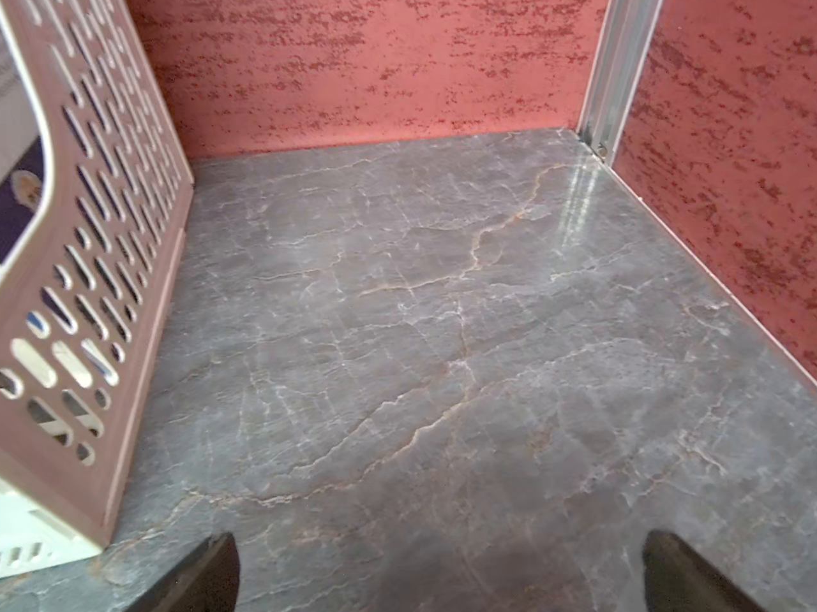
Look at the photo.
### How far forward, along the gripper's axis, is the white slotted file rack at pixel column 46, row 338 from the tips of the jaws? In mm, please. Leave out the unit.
70

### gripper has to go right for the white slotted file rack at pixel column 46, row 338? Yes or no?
no

